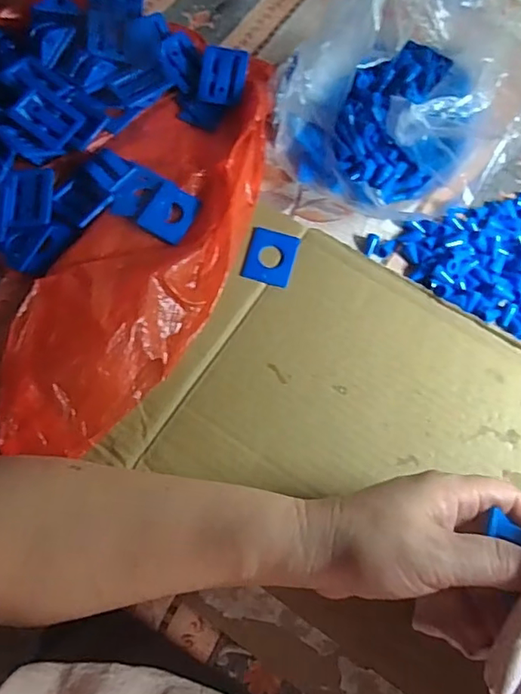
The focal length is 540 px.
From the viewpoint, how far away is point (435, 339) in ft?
1.198

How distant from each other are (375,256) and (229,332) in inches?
4.80

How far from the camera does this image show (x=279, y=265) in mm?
382

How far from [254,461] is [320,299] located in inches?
4.76

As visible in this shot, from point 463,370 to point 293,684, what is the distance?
0.217 meters

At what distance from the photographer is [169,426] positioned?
341mm

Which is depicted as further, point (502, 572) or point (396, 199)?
point (396, 199)

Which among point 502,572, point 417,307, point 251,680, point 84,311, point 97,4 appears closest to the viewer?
point 502,572

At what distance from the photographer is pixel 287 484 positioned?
32.4 cm

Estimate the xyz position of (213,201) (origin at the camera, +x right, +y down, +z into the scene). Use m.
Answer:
(-0.034, -0.106, 0.390)

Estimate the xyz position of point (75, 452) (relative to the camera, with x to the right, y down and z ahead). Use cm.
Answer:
(-11.5, 6.6, 33.4)

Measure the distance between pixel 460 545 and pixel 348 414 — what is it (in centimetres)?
11.8

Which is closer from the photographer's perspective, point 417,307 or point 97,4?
point 417,307

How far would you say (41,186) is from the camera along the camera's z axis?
15.19 inches

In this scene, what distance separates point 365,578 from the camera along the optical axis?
0.240 metres

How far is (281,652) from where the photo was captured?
0.300m

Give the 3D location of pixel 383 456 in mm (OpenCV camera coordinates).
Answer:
(77, 69, 337)

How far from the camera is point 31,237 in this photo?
378 millimetres

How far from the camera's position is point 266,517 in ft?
0.849

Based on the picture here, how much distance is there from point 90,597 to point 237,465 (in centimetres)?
11.1

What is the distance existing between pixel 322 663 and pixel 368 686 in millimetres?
28

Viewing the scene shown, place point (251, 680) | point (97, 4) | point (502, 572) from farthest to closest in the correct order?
1. point (97, 4)
2. point (251, 680)
3. point (502, 572)
